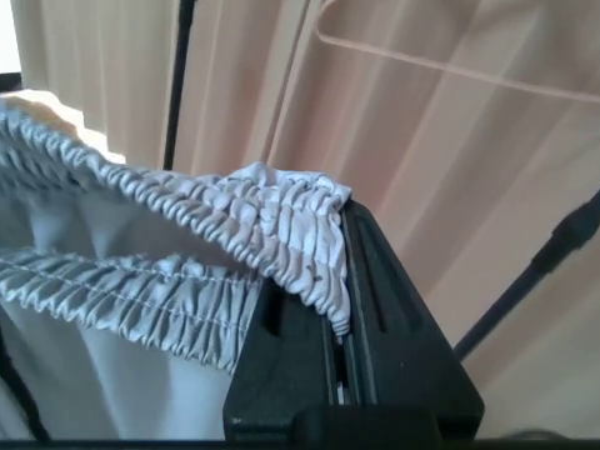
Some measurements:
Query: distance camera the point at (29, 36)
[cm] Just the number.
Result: 139
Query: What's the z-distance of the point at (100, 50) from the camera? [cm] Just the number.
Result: 120
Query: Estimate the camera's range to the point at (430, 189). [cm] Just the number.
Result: 75
